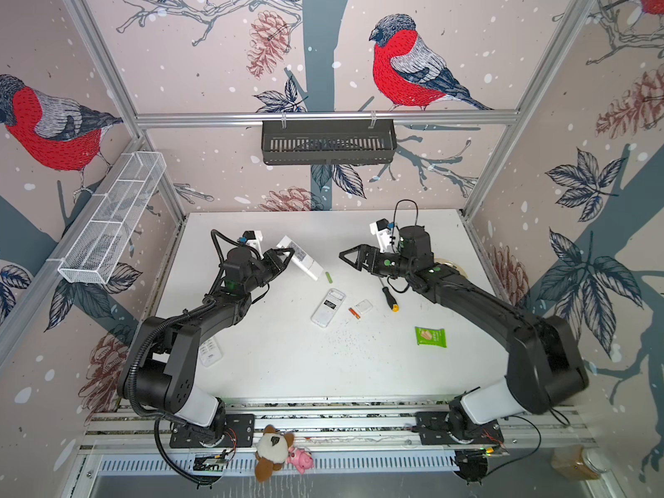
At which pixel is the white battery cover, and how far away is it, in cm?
(364, 306), 96.0 cm
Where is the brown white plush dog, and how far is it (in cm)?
(273, 447), 69.1 cm
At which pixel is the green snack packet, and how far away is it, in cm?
(424, 336), 88.9 cm
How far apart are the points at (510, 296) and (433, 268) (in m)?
0.57
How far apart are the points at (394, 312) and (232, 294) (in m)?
0.52
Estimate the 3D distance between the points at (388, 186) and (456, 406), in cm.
77.6
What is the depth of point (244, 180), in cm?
114.8
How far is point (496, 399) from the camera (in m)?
0.55
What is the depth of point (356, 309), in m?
0.96
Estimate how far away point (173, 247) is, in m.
1.19
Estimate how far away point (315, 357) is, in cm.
87.2
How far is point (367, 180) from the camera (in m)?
1.17
